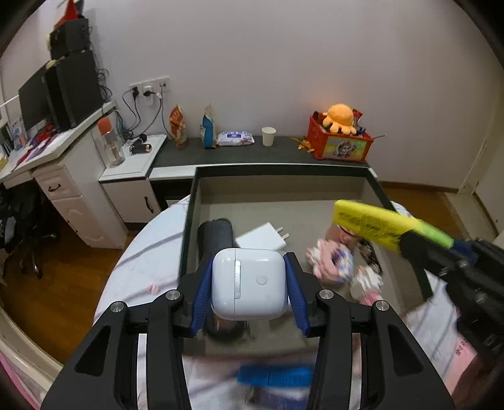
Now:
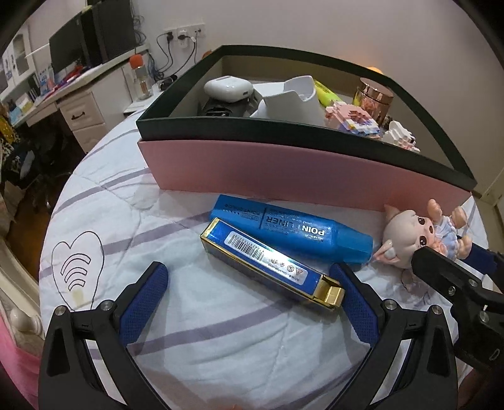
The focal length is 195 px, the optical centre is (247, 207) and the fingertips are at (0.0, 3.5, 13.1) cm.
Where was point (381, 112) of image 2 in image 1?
[357, 239]
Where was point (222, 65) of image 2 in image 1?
[201, 187]
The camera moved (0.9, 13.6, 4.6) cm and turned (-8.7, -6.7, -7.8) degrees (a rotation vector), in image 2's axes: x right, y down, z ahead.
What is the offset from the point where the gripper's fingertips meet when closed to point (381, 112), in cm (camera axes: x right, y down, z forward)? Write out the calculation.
Match in image 1: (357, 239)
Lens distortion: too large to triangulate
Depth by eye ≈ 16.1 cm
Right of the camera ≈ 15.2 cm
Down from the camera ≈ -10.7 cm
Offset = (right, down, depth) − fingertips = (15.2, -10.7, 16.1) − (0.0, 3.5, 13.1) = (15.2, -14.2, 3.0) cm
Between the fingers? no
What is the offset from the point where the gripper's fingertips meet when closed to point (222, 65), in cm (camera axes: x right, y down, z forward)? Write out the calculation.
Match in image 1: (201, 187)
Lens distortion: too large to triangulate
Depth by eye ≈ 23.2 cm
Right of the camera ≈ -3.6 cm
Down from the camera ≈ -21.2 cm
Offset = (right, down, depth) − fingertips = (-3.6, -21.2, 23.2) − (0.0, 3.5, 13.1) = (-3.6, -24.7, 10.1) cm
Between the fingers? no
